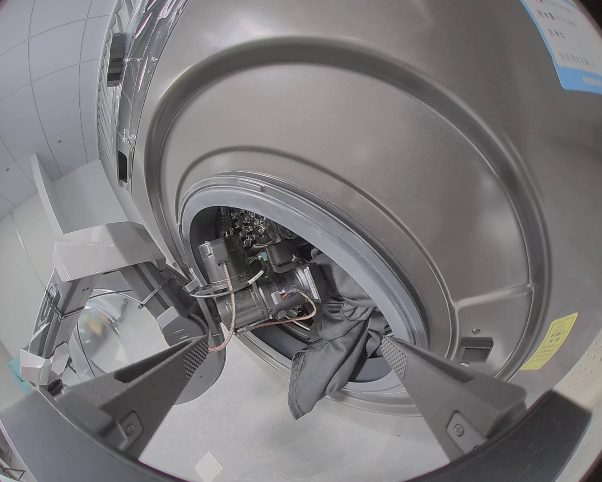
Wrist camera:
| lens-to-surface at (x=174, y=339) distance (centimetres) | 17.5 |
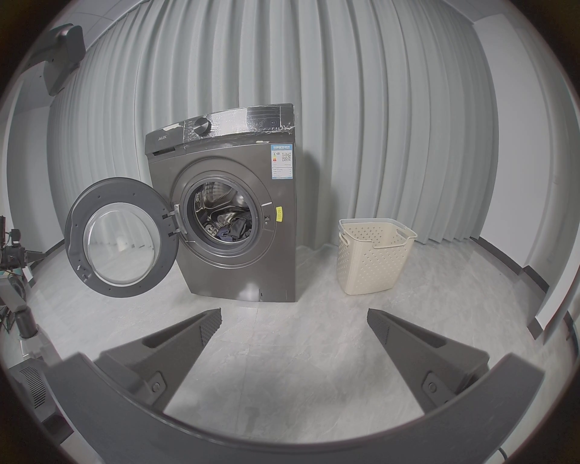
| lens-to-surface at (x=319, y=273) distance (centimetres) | 97.2 |
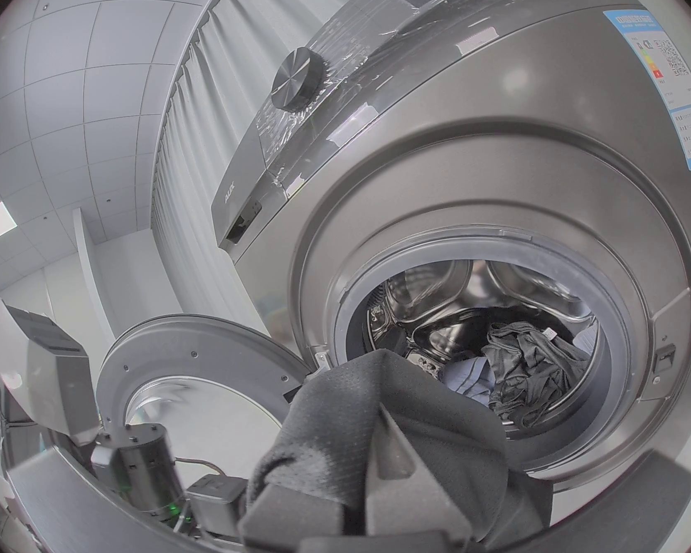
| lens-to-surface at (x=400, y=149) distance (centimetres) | 14.2 |
